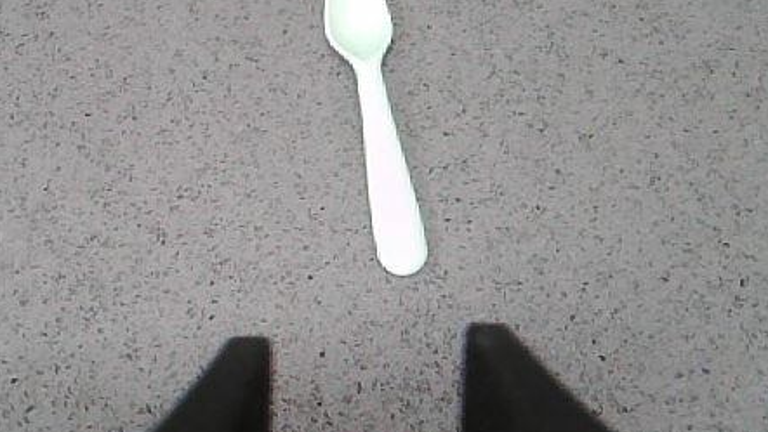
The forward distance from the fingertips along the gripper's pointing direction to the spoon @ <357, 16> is 310 mm.
